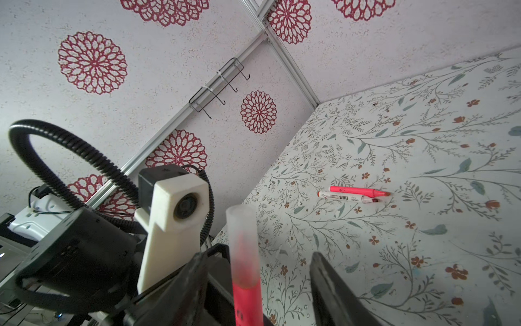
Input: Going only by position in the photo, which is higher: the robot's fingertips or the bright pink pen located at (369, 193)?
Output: In the photo, the bright pink pen located at (369, 193) appears higher than the robot's fingertips.
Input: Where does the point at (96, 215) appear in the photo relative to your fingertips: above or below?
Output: In the photo, the point at (96, 215) is above the fingertips.
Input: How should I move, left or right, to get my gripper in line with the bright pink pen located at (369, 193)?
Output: I'm going with right.
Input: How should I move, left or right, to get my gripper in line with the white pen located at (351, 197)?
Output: I'm going with right.
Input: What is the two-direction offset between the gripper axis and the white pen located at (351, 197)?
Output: Move the gripper 185 millimetres right and 137 millimetres down.
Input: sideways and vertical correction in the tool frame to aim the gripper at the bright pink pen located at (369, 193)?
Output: It's 211 millimetres right and 119 millimetres down.
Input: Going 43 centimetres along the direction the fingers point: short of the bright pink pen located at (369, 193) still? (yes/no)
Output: No
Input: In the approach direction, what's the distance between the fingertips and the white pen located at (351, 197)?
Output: 222 millimetres forward.
